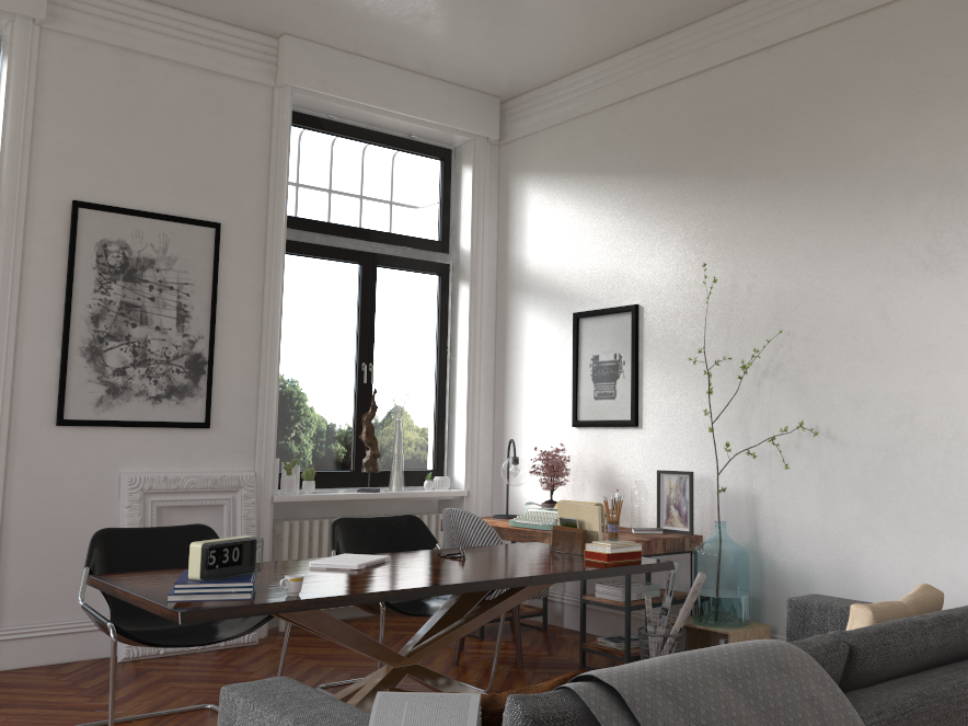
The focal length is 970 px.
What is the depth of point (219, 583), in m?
3.353
